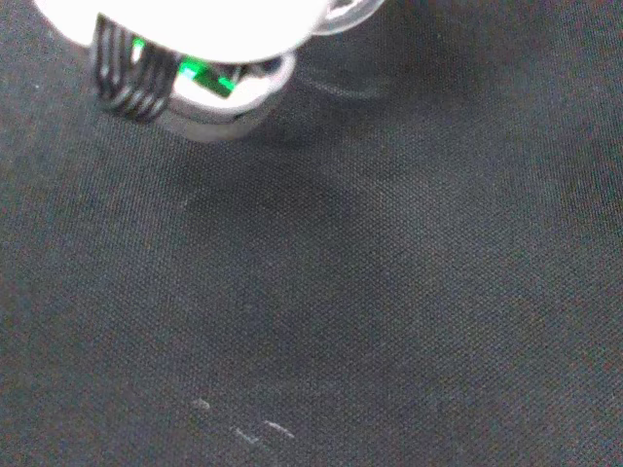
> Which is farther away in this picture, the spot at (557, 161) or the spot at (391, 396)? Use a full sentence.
Of the spot at (557, 161) and the spot at (391, 396), the one farther from the camera is the spot at (557, 161).
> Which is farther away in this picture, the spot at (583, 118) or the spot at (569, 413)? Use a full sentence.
Of the spot at (583, 118) and the spot at (569, 413), the one farther from the camera is the spot at (583, 118).
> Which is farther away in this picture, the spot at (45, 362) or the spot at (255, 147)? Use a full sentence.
Of the spot at (45, 362) and the spot at (255, 147), the one farther from the camera is the spot at (255, 147).
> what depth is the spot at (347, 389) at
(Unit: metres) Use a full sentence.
From the lens, the spot at (347, 389) is about 0.114m away.
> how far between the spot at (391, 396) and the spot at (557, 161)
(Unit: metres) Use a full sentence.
Taking depth into account, the spot at (391, 396) and the spot at (557, 161) are 0.066m apart.
